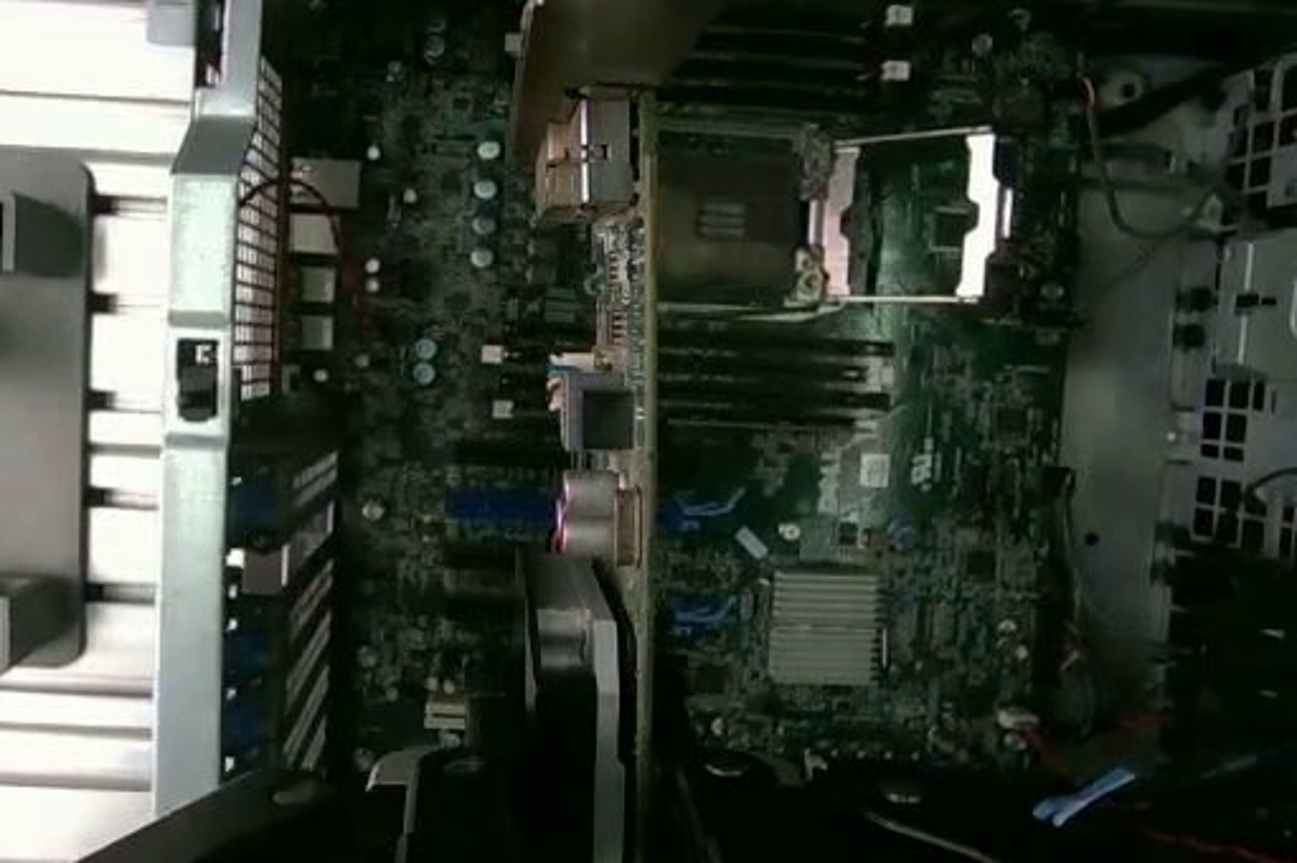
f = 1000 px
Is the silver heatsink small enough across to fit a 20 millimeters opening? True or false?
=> false
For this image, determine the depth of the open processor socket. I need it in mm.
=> about 382 millimeters
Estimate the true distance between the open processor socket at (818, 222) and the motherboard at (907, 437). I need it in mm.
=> about 93 millimeters
